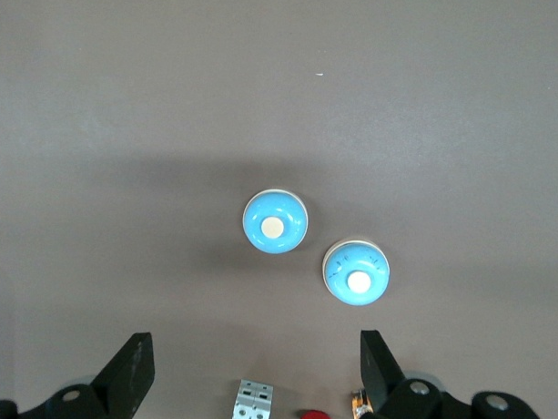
<question>The point at (528, 70) — depth in cm?</question>
<answer>Maybe 30.8 cm.</answer>
<question>delta depth the point at (195, 380) vs the point at (212, 26) in cm?</question>
<answer>By about 5.6 cm.</answer>
<question>Estimate how far from the lens the point at (232, 284) is. (Unit: cm)</question>
<answer>It's 36.9 cm away.</answer>
